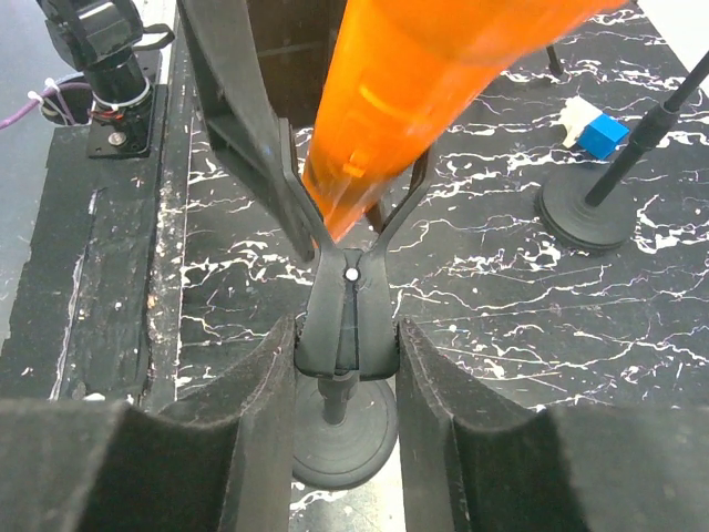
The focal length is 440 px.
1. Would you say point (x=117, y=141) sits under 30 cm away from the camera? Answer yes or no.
no
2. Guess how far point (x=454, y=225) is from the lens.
approximately 47.4 cm
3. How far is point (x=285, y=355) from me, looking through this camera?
approximately 10.8 cm
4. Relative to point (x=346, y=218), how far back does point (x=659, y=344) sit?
approximately 24.2 cm
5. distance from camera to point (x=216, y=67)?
approximately 15.5 cm
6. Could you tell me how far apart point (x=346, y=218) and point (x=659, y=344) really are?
approximately 39.6 cm
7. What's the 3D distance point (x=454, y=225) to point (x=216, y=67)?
approximately 35.7 cm
